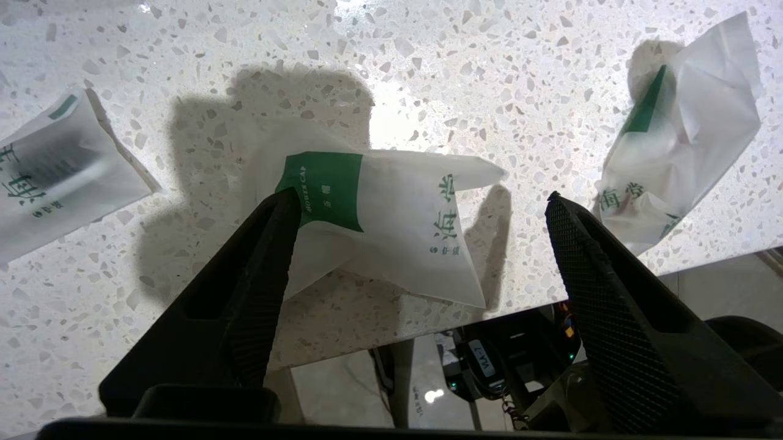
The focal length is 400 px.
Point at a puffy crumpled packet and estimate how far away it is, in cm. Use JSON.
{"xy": [678, 128], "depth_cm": 14.4}
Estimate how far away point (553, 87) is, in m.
0.152
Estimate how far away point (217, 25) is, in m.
0.132
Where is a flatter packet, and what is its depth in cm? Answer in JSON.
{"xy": [55, 171], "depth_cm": 11.9}
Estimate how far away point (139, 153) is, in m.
0.136
